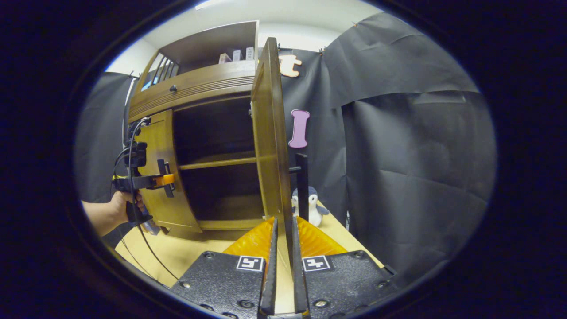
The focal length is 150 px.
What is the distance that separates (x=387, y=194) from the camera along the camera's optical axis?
1.771 ft

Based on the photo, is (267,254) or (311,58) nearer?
(267,254)

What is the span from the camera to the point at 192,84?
0.295 m

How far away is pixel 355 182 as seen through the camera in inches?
33.31

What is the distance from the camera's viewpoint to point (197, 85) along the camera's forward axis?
300mm

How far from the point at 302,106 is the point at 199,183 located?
2.675 feet

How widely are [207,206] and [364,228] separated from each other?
0.951 metres

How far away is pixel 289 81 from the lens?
0.793m

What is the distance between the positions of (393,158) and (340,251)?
0.627 meters

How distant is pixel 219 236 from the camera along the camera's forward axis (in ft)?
1.578

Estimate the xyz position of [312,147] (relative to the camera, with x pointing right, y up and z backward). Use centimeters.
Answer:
(19.1, 11.7, -95.5)

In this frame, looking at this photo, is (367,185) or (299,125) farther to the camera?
(299,125)

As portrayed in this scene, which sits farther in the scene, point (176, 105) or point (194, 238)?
point (194, 238)

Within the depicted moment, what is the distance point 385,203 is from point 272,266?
72.6 cm

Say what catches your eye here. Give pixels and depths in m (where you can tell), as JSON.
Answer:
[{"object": "penguin plush", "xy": [314, 205], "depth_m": 0.503}, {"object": "light table", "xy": [176, 252]}]

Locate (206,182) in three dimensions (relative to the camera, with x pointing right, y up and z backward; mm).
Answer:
(-416, -119, -668)

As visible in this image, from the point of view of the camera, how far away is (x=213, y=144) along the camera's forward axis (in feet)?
2.026

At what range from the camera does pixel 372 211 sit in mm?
657
